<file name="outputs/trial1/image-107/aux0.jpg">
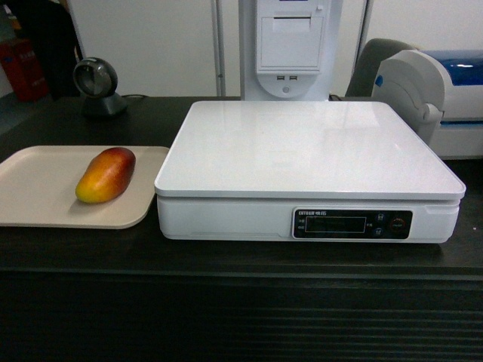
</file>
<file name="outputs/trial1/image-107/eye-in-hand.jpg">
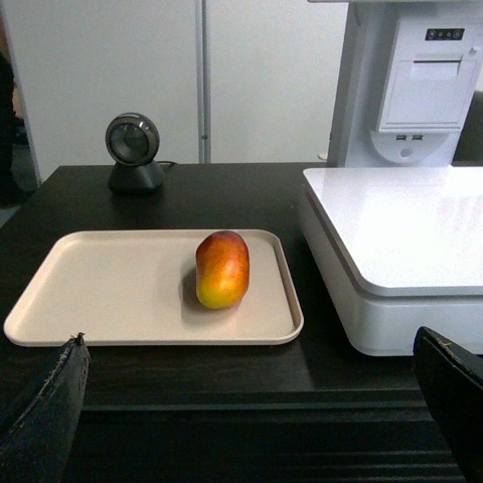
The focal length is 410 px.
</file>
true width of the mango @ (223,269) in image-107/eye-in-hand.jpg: 5.7 centimetres
